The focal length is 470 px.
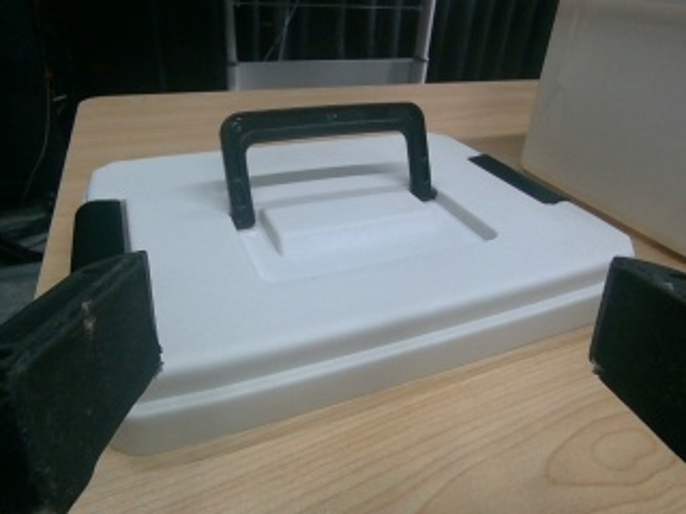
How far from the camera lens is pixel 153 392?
0.138 m

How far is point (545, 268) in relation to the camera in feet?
0.638

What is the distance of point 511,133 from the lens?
453 mm

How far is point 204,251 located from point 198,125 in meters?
0.266

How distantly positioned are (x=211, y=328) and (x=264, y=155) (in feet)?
0.500

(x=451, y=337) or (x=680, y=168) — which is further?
(x=680, y=168)

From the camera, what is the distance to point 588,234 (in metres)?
0.221

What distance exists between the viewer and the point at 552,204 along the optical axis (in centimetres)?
24.5

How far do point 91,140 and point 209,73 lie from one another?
5.165 ft

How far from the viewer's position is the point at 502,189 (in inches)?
10.16

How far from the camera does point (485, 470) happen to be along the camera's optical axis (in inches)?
5.71

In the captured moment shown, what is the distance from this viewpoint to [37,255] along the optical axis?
1367mm

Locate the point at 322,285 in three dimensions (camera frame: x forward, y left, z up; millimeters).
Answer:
(175, 8, -11)

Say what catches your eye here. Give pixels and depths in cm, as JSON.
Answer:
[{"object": "lid", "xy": [348, 266], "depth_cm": 19.4}]

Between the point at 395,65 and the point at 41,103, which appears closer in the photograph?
the point at 41,103

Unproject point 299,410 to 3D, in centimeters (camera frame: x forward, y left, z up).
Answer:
(15.7, 1.5, -5.2)

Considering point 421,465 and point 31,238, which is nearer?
point 421,465
